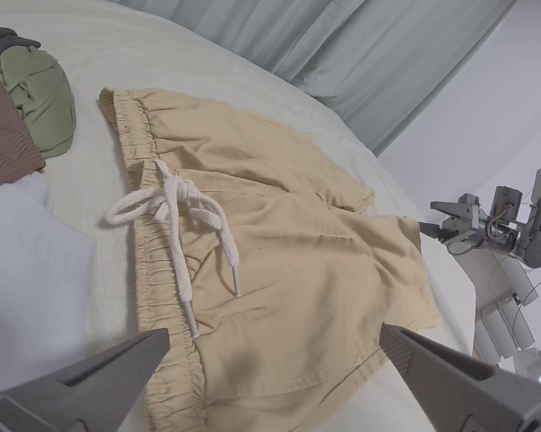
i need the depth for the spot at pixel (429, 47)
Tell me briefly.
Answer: About 1.23 m from the camera.
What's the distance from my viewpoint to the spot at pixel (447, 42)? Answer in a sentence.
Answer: The camera is 1.21 m from the spot at pixel (447, 42).
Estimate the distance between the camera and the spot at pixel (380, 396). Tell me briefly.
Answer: Somewhere near 0.16 m.
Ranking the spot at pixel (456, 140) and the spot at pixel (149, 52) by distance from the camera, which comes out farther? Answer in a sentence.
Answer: It's the spot at pixel (456, 140).
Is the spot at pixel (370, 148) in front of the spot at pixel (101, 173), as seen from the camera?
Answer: No.
